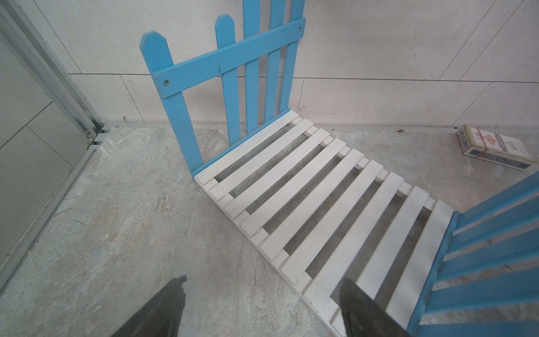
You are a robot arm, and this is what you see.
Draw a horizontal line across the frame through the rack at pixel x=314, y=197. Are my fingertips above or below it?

The fingertips appear below the rack at pixel x=314, y=197 in the frame.

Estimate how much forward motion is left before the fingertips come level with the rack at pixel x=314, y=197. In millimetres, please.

150 mm or so.

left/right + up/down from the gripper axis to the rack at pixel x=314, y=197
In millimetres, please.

The gripper should go 69 mm to the right and 52 mm down.

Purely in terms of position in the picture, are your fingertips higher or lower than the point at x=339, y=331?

In the picture, the fingertips appear higher than the point at x=339, y=331.

